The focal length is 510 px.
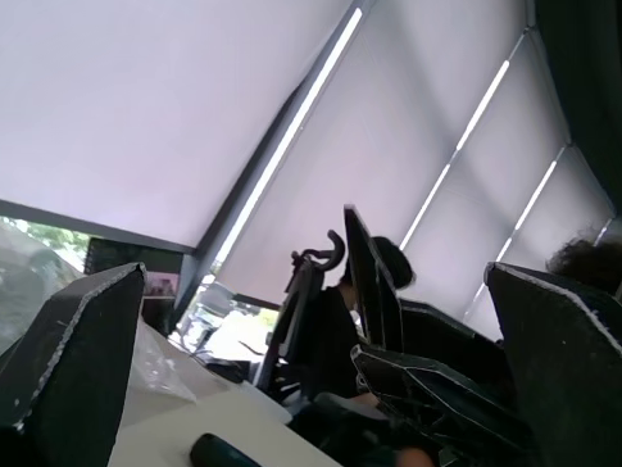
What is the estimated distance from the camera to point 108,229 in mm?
1009

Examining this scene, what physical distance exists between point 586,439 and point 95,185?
39.73 inches

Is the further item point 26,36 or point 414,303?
point 26,36

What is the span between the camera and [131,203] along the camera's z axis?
105.8cm

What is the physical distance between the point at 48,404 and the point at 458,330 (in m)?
0.17

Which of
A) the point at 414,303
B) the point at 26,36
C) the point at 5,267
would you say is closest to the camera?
the point at 414,303

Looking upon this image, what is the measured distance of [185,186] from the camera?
1.15m

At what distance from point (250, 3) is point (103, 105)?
0.37 metres

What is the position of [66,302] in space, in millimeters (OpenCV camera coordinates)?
(-37, 10, 73)

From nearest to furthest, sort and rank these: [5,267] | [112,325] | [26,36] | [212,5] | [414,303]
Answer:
[112,325]
[414,303]
[5,267]
[26,36]
[212,5]

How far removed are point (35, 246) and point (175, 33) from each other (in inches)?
22.43

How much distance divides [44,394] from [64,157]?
934 millimetres

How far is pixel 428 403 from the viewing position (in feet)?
0.56

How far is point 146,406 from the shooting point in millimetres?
532

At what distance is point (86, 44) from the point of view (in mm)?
821

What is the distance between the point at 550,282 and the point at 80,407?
3.02 inches

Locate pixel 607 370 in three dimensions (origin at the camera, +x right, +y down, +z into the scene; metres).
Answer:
(0.041, 0.019, 0.071)

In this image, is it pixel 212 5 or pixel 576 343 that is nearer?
pixel 576 343

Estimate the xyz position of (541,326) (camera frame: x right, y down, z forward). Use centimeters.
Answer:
(3.9, 1.6, 8.7)

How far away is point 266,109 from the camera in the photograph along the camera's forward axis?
1.20m

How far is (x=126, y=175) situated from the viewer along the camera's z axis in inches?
39.90

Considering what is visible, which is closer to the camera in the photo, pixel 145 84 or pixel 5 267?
pixel 5 267

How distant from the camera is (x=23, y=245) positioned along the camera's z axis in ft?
1.67
